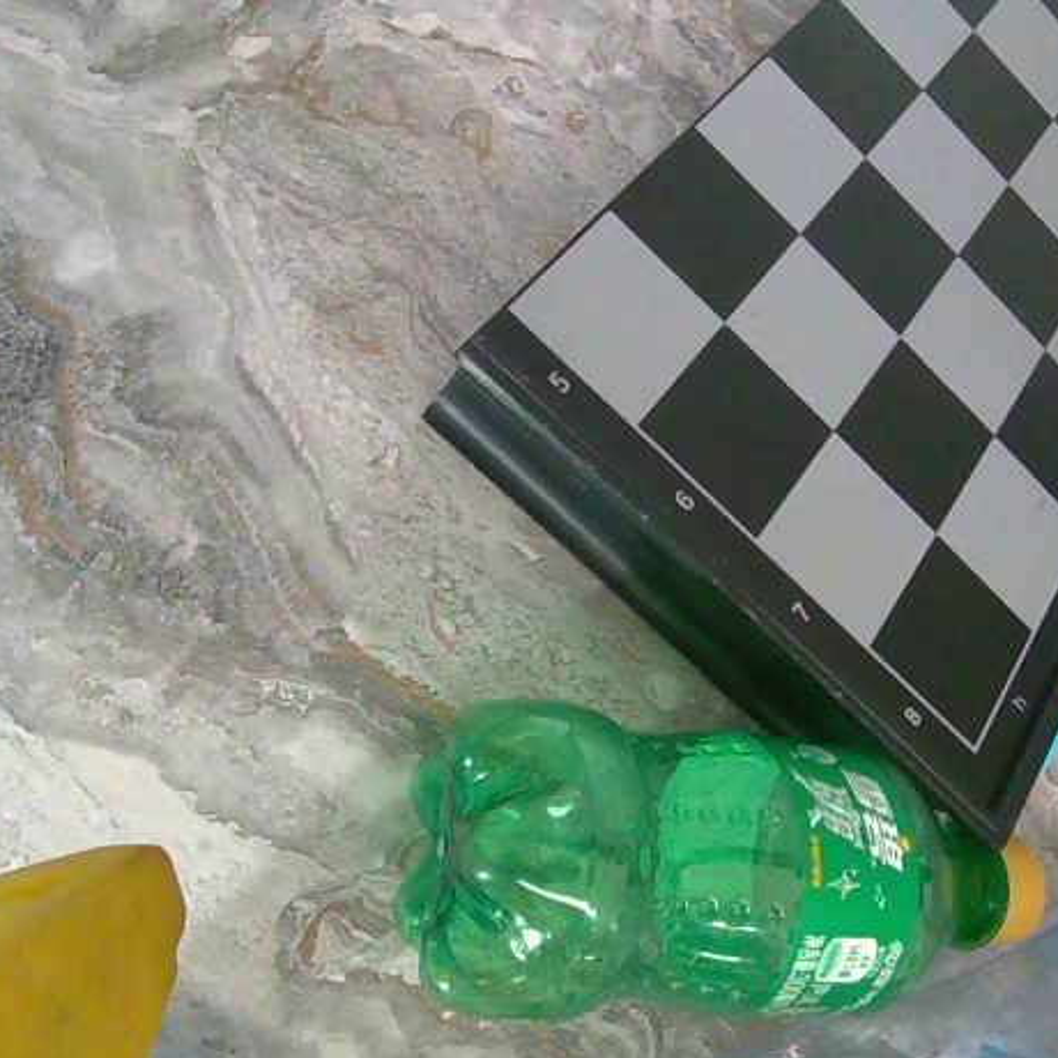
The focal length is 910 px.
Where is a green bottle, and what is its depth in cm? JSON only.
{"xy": [672, 870], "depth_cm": 17.1}
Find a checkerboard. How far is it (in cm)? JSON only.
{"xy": [948, 323], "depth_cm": 25.7}
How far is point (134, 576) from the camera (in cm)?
19.9
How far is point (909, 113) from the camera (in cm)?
27.0
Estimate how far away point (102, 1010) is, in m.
0.08
